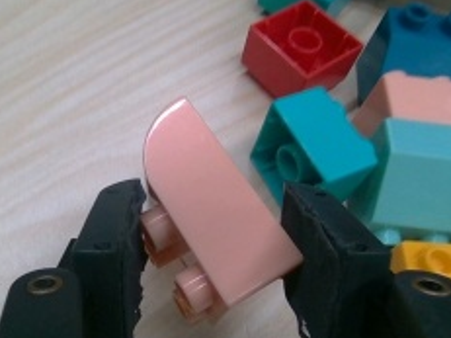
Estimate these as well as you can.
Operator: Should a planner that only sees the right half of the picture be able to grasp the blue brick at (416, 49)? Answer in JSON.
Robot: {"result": "yes"}
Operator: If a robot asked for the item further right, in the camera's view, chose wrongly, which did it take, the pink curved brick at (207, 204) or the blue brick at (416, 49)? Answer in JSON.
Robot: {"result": "the pink curved brick"}
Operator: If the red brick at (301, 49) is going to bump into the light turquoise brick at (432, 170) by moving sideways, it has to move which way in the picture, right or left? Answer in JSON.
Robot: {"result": "right"}
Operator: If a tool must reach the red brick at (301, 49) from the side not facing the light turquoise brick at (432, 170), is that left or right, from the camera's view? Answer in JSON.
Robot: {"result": "left"}
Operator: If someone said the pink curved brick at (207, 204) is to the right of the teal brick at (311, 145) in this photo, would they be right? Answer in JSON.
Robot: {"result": "no"}
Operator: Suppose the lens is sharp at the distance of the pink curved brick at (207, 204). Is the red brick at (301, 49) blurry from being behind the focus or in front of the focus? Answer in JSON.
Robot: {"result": "behind the focus"}
